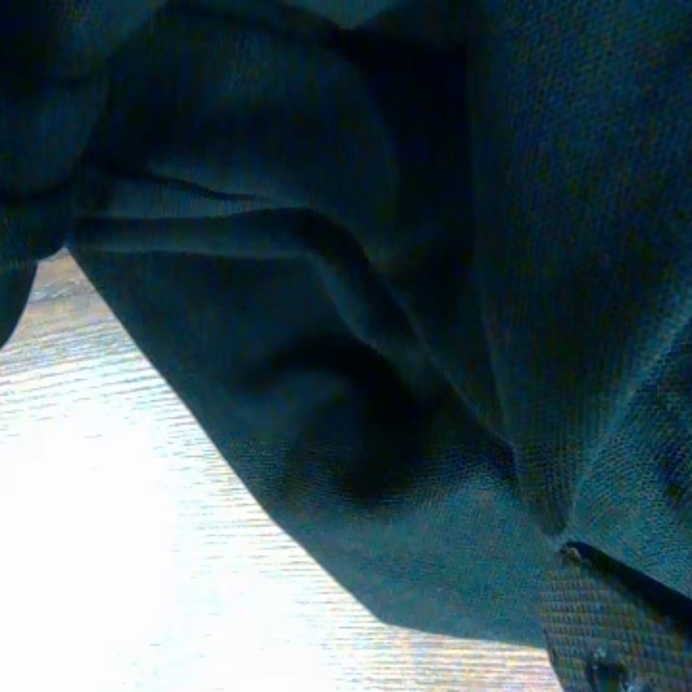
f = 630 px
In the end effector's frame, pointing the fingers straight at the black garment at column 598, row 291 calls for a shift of 4.8 cm right and 4.2 cm up.
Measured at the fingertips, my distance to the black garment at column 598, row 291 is 6.5 cm.
